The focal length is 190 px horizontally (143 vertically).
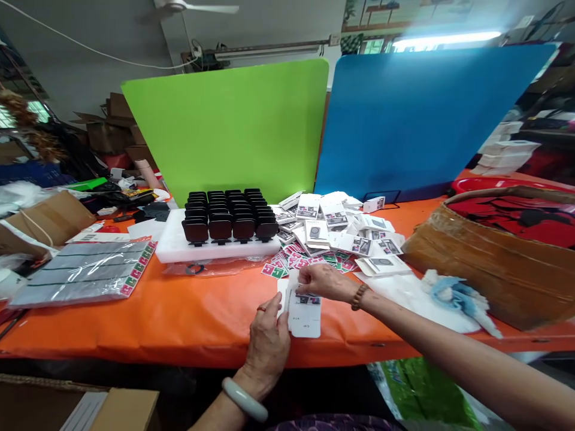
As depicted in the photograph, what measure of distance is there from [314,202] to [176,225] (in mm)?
452

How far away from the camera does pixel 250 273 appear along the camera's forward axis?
52.3 cm

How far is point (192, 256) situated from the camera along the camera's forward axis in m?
0.49

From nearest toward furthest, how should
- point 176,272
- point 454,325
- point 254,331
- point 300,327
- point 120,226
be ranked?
point 254,331 → point 300,327 → point 454,325 → point 176,272 → point 120,226

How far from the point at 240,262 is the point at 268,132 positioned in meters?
0.56

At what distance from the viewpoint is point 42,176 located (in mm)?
1339

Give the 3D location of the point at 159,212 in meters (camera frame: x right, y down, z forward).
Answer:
(-0.608, -0.020, 0.813)

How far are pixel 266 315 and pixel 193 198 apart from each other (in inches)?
19.19

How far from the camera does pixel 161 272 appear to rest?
495mm

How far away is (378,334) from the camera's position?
41.6 centimetres

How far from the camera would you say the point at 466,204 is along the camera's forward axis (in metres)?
0.51

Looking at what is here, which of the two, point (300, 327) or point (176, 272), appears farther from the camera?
point (176, 272)

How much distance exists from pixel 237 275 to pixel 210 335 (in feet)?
0.59

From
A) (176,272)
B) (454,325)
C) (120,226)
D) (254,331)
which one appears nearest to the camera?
(254,331)

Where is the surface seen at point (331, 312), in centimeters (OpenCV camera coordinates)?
(9.1, 28.4, 43.9)

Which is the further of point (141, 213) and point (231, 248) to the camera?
point (141, 213)

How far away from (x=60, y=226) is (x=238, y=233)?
70.6cm

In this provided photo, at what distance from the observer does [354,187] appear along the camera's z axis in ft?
2.75

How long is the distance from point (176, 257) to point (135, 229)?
410 mm

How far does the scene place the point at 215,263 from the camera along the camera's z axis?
1.760 feet

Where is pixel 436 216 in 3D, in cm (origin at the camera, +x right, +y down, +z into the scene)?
(31.9, 0.5, 48.9)

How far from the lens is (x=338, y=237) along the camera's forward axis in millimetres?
582

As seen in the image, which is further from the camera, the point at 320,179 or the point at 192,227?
the point at 320,179
